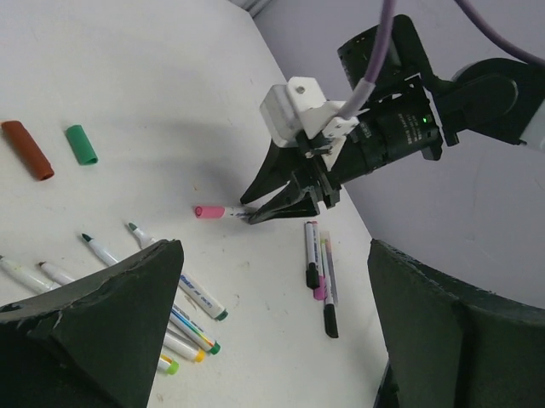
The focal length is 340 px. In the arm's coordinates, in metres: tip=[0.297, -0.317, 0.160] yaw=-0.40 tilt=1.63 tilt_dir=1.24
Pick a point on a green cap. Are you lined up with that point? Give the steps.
Green cap: at (78, 140)
Spot straight below the gripper: (112, 335)
Offset right in the image ~ -0.082 m
Offset up in the image ~ 0.119 m
Image right, in the arm's axes = (cos(yaw), sin(yaw)) = (cos(-0.40), sin(-0.40)) = (0.921, -0.389)
Image up, in the arm's axes = (-sin(yaw), cos(yaw)) = (0.389, 0.921)
Move = offset right * image right + offset up * image up = -0.082 * (0.921, -0.389) + 0.119 * (0.389, 0.921) = (-0.029, 0.141) m
Goal = tip + move = (0.297, -0.317) + (-0.029, 0.141) = (0.268, -0.176) m
Distance to move = sqrt((-0.029)**2 + 0.141**2) = 0.144 m
Lined up (within 0.02 m)? 0.144 >= 0.02, so no
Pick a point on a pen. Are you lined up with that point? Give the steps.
Pen: at (99, 250)
Spot straight below the gripper: (112, 335)
Offset right in the image ~ -0.032 m
Offset up in the image ~ 0.047 m
Image right, in the arm's axes = (cos(yaw), sin(yaw)) = (cos(-0.40), sin(-0.40)) = (0.921, -0.389)
Image up, in the arm's axes = (-sin(yaw), cos(yaw)) = (0.389, 0.921)
Move = offset right * image right + offset up * image up = -0.032 * (0.921, -0.389) + 0.047 * (0.389, 0.921) = (-0.011, 0.056) m
Goal = tip + move = (0.297, -0.317) + (-0.011, 0.056) = (0.286, -0.261) m
Distance to move = sqrt((-0.011)**2 + 0.056**2) = 0.057 m
Lined up (within 0.02 m)? 0.057 >= 0.02, so no
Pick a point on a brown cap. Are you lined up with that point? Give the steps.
Brown cap: at (20, 138)
Spot straight below the gripper: (112, 335)
Offset right in the image ~ -0.110 m
Offset up in the image ~ 0.091 m
Image right, in the arm's axes = (cos(yaw), sin(yaw)) = (cos(-0.40), sin(-0.40)) = (0.921, -0.389)
Image up, in the arm's axes = (-sin(yaw), cos(yaw)) = (0.389, 0.921)
Move = offset right * image right + offset up * image up = -0.110 * (0.921, -0.389) + 0.091 * (0.389, 0.921) = (-0.066, 0.127) m
Goal = tip + move = (0.297, -0.317) + (-0.066, 0.127) = (0.231, -0.190) m
Distance to move = sqrt((-0.066)**2 + 0.127**2) = 0.143 m
Lined up (within 0.02 m)? 0.143 >= 0.02, so no
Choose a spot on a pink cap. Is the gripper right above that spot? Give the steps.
Pink cap: at (203, 212)
Spot straight below the gripper: (112, 335)
Offset right in the image ~ 0.041 m
Offset up in the image ~ 0.137 m
Image right, in the arm's axes = (cos(yaw), sin(yaw)) = (cos(-0.40), sin(-0.40)) = (0.921, -0.389)
Image up, in the arm's axes = (-sin(yaw), cos(yaw)) = (0.389, 0.921)
Move = offset right * image right + offset up * image up = 0.041 * (0.921, -0.389) + 0.137 * (0.389, 0.921) = (0.091, 0.110) m
Goal = tip + move = (0.297, -0.317) + (0.091, 0.110) = (0.388, -0.207) m
Distance to move = sqrt(0.091**2 + 0.110**2) = 0.143 m
Lined up (within 0.02 m)? 0.143 >= 0.02, so no
